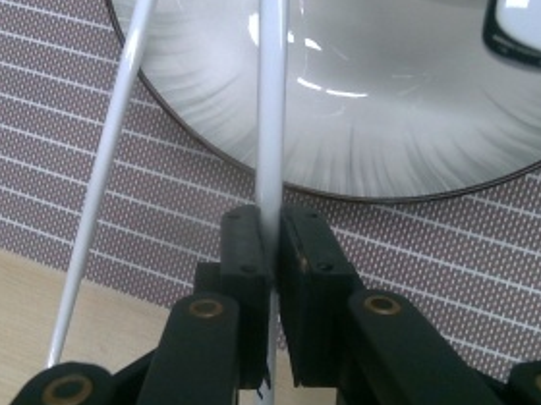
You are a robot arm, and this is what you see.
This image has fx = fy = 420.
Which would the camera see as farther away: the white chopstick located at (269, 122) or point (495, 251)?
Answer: point (495, 251)
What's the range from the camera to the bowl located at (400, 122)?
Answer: approx. 150 millimeters
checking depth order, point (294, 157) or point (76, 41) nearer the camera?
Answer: point (294, 157)
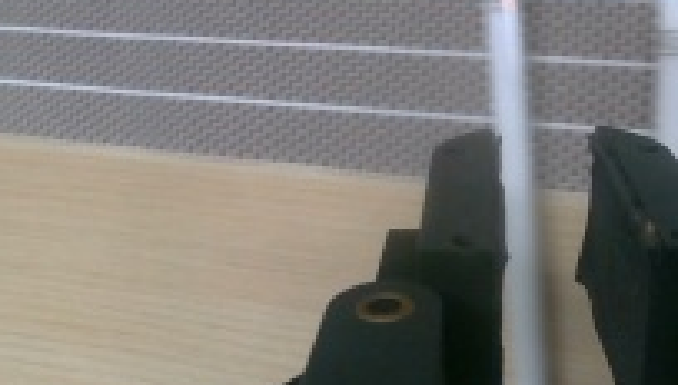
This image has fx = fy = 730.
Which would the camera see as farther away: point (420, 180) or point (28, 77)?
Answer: point (28, 77)
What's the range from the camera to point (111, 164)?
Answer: approx. 177 millimeters
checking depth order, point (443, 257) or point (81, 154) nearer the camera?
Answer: point (443, 257)
